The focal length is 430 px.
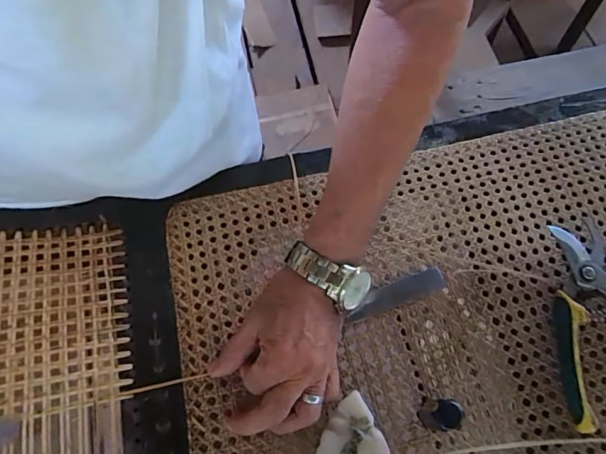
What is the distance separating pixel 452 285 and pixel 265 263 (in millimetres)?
188

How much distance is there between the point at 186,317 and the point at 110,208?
0.147 m

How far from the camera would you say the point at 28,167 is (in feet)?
1.007

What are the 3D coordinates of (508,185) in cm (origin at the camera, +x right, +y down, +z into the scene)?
(22.1, -4.5, 44.5)

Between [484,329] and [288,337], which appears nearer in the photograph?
[288,337]

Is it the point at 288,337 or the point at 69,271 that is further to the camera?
the point at 69,271

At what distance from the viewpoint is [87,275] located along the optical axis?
1.453ft

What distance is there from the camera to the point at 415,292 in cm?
41.1

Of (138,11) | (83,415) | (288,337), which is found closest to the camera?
(138,11)

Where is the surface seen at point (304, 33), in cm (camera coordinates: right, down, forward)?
(1.3, -73.5, 166.5)

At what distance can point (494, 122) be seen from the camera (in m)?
0.479

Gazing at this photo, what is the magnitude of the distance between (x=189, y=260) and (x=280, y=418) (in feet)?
0.603

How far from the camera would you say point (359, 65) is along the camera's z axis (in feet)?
1.181

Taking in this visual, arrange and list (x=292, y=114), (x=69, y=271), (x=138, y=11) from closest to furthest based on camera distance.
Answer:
1. (x=138, y=11)
2. (x=69, y=271)
3. (x=292, y=114)

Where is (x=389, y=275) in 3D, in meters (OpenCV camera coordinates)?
(0.087, 0.048, 0.421)

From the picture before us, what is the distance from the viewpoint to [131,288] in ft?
1.449

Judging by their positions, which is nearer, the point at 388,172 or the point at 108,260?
the point at 388,172

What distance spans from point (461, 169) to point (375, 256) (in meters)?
0.138

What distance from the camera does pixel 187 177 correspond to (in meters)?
0.424

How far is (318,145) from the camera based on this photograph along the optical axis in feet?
4.607

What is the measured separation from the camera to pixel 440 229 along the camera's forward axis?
433 mm

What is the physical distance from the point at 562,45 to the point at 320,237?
5.770ft

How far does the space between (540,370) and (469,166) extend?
21.8cm
